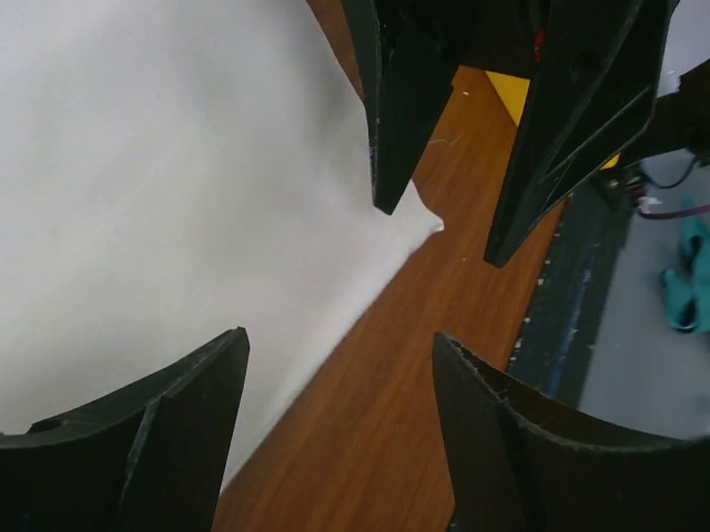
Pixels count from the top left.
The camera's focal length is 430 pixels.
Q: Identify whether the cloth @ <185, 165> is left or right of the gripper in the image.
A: Left.
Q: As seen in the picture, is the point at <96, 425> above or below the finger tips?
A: Below.
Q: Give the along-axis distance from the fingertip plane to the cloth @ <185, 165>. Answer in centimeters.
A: 8.2 centimeters.
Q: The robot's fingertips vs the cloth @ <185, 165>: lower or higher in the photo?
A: Lower.
